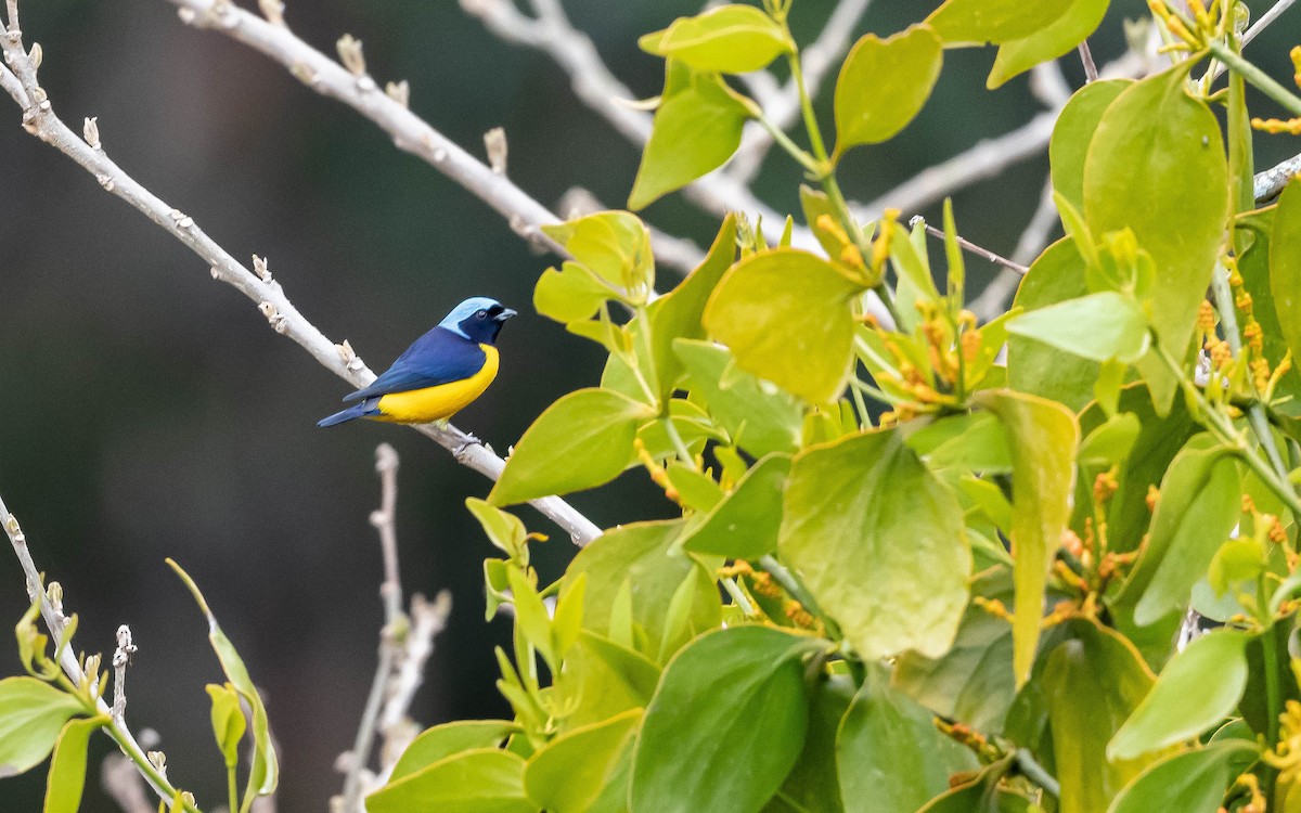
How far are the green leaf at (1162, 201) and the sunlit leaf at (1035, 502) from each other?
about 164 mm
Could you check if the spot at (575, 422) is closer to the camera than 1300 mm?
yes
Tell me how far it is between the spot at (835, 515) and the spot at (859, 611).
about 43 mm
